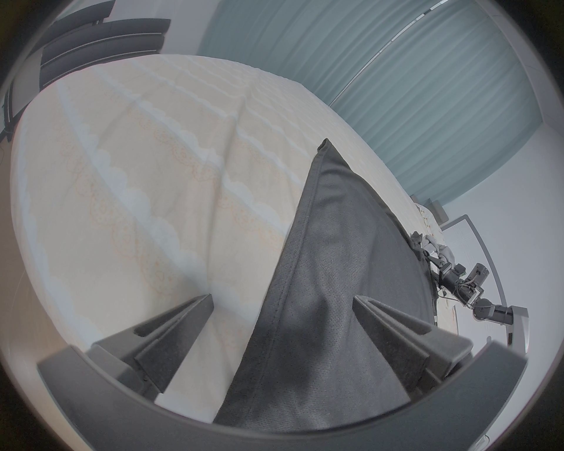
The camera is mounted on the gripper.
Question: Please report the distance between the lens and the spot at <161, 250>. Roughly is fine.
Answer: Its depth is about 8 centimeters.

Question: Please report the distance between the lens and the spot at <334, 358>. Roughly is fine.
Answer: Its depth is about 9 centimeters.

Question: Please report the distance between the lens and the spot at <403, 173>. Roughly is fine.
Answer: Its depth is about 130 centimeters.

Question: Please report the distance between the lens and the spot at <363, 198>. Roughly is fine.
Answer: Its depth is about 27 centimeters.

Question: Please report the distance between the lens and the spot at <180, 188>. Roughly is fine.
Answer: Its depth is about 10 centimeters.

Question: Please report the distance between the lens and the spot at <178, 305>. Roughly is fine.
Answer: Its depth is about 6 centimeters.

